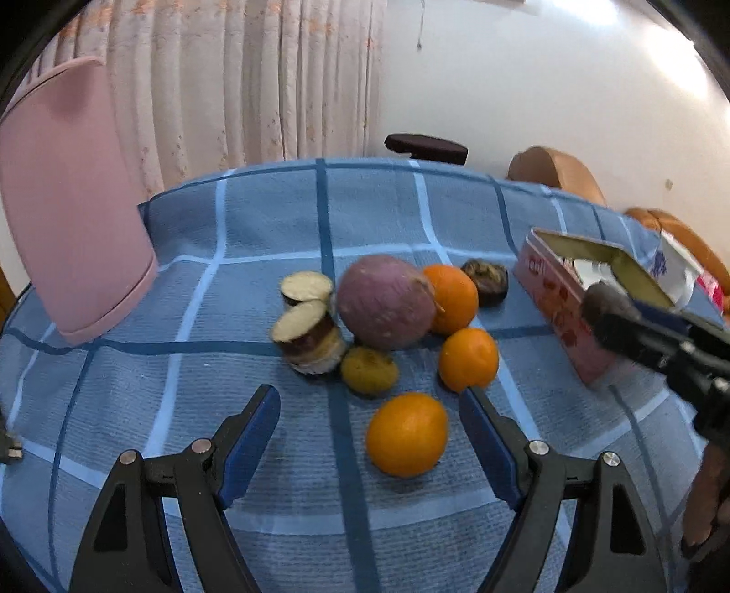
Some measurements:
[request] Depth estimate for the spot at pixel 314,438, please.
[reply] 0.128 m
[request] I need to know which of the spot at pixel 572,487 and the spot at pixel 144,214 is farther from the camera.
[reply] the spot at pixel 144,214
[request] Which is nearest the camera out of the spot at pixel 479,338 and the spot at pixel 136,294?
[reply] the spot at pixel 479,338
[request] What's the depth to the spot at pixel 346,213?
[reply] 0.258 m
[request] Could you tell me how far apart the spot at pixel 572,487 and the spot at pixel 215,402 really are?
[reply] 0.166 m
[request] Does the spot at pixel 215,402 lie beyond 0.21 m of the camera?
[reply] no
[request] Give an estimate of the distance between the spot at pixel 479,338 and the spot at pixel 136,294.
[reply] 0.265 m
